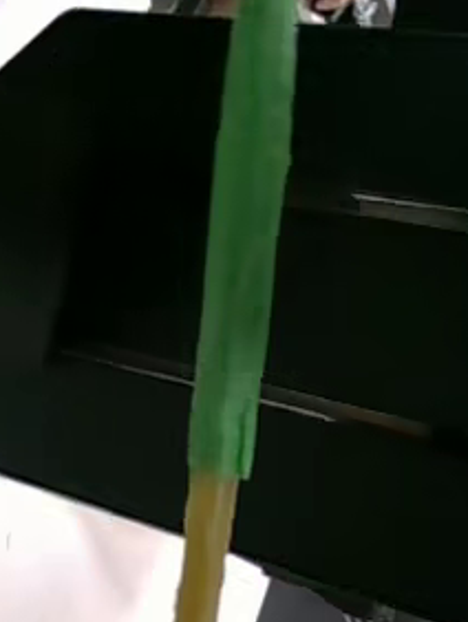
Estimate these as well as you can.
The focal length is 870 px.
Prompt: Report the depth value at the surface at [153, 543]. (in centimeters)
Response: 67.5 cm

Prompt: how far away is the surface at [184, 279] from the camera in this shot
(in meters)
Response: 0.097 m

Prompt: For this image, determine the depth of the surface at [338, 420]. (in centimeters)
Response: 9.0 cm

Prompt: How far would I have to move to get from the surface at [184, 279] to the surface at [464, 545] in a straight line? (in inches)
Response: 1.6 in

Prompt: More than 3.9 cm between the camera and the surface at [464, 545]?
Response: yes

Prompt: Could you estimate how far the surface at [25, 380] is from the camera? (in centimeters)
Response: 10.1 cm

